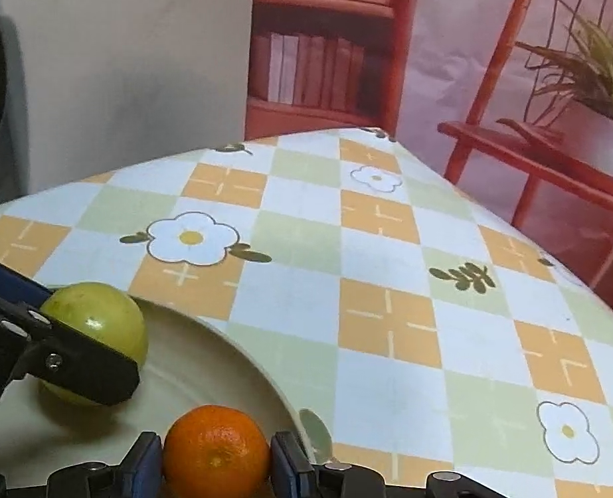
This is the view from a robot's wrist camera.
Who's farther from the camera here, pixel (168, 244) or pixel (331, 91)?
pixel (331, 91)
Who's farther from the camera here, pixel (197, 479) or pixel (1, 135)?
pixel (1, 135)
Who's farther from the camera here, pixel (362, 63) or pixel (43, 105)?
pixel (43, 105)
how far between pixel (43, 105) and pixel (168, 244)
approx. 41.7 inches
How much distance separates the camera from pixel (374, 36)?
approx. 24.7 inches
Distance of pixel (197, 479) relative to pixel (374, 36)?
approx. 24.9 inches
